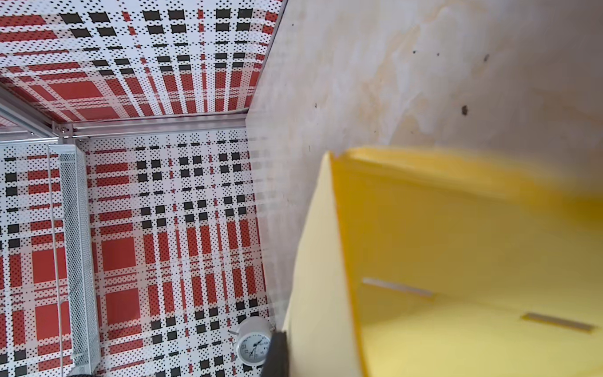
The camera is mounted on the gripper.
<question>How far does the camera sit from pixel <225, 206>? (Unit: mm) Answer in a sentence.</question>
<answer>From the viewpoint of this photo, pixel <225, 206> is 786 mm away.</answer>
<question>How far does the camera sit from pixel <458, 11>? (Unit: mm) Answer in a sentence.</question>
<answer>From the viewpoint of this photo, pixel <458, 11> is 134 mm away.</answer>
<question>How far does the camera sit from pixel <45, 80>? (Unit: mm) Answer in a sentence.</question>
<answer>From the viewpoint of this photo, pixel <45, 80> is 488 mm away.</answer>
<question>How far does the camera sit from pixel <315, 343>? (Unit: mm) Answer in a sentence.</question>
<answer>From the viewpoint of this photo, pixel <315, 343> is 69 mm away.</answer>
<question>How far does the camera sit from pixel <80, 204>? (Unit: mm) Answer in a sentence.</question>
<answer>From the viewpoint of this photo, pixel <80, 204> is 638 mm away.</answer>
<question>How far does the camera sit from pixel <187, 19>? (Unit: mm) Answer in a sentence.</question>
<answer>From the viewpoint of this photo, pixel <187, 19> is 434 mm away.</answer>
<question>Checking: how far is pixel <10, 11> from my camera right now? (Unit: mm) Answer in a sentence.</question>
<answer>The distance from the camera to pixel <10, 11> is 345 mm.</answer>
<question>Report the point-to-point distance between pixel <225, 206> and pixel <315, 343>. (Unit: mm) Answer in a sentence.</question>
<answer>The straight-line distance between pixel <225, 206> and pixel <315, 343> is 746 mm.</answer>
